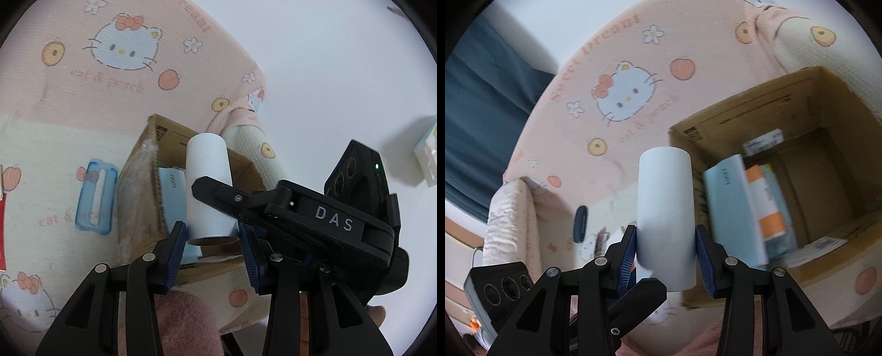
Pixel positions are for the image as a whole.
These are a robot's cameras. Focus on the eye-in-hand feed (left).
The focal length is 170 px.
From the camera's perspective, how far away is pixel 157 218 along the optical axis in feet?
0.549

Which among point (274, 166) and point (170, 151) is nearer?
point (170, 151)

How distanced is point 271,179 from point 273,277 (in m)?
0.406

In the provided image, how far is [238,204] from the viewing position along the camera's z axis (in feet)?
0.358

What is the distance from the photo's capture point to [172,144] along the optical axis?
317 mm

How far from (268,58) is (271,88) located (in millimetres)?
133

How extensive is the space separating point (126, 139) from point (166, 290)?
1.494ft

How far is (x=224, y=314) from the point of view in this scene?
333 millimetres

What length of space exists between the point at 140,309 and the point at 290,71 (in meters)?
0.768

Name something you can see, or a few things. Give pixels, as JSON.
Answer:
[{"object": "plain white wall", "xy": [342, 68]}]

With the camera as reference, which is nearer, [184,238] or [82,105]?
[184,238]

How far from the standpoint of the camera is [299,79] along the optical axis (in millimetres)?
525

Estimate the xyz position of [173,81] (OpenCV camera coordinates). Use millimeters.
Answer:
(-127, -295, 422)

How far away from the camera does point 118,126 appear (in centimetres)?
40.0

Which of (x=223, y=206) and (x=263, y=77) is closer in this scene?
(x=223, y=206)

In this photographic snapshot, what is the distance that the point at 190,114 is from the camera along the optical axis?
53.9cm

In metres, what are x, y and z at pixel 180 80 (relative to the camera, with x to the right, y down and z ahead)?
(-0.107, -0.306, 0.429)

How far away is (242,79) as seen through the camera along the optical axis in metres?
0.533
